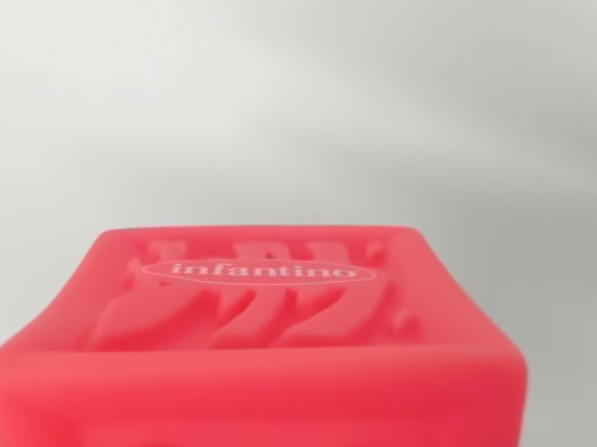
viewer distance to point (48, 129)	25 cm
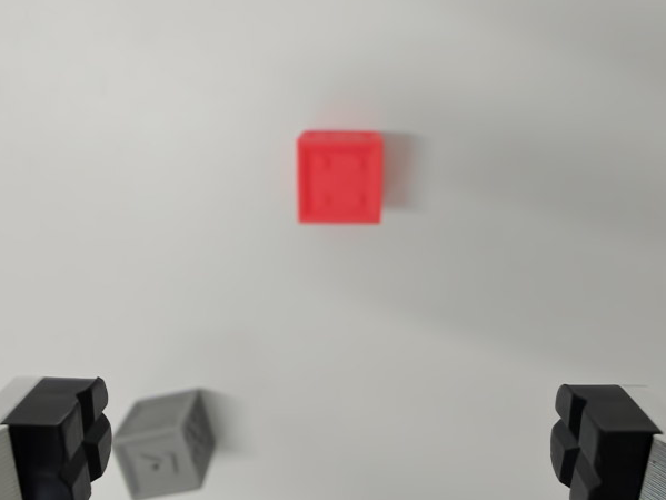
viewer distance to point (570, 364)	44 cm
